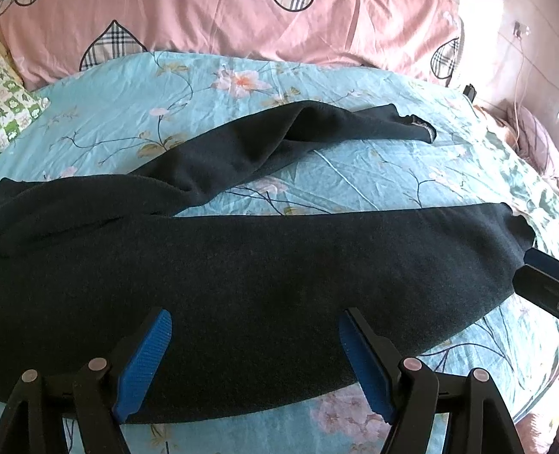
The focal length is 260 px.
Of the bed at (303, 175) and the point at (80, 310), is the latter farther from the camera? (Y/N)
N.
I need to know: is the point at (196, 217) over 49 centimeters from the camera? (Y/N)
N.
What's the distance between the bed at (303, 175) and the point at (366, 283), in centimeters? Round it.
14 centimeters.
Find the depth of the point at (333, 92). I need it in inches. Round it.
17 inches.
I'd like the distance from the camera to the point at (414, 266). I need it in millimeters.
191 millimeters.
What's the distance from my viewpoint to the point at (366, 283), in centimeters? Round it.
18 centimeters.
